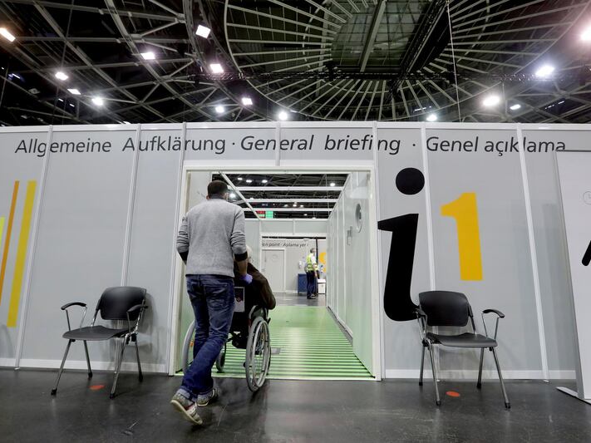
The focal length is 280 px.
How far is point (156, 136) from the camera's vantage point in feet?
10.8

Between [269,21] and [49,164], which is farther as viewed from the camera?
[269,21]

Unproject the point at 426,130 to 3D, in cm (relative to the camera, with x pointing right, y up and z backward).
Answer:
(148, 104, -331)

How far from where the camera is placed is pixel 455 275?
10.1 ft

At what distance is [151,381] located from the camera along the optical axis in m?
2.67

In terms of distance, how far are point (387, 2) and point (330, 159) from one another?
3.89 m

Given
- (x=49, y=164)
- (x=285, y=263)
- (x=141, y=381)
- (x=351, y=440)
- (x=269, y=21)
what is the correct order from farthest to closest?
(x=285, y=263) → (x=269, y=21) → (x=49, y=164) → (x=141, y=381) → (x=351, y=440)

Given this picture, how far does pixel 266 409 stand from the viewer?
7.10 ft

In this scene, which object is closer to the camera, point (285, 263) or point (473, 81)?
point (473, 81)

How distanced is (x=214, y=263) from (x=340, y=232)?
4091 mm

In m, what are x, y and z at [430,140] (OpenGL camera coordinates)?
(1.53, 0.93, -3.30)

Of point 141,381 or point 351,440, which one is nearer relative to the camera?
point 351,440

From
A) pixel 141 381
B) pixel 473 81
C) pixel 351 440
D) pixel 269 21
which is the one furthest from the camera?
pixel 473 81

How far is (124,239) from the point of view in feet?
10.2

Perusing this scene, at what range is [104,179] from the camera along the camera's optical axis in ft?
10.6

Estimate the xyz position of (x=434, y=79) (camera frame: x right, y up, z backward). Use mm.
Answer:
(3471, 3569, -7280)

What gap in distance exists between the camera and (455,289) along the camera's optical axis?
3040 millimetres

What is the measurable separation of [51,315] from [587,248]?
5.30 meters

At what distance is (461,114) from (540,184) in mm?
7494

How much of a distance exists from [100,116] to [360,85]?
26.6 feet

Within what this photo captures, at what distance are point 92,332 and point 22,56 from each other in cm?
702

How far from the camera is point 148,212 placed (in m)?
3.15

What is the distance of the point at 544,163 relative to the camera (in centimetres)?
328
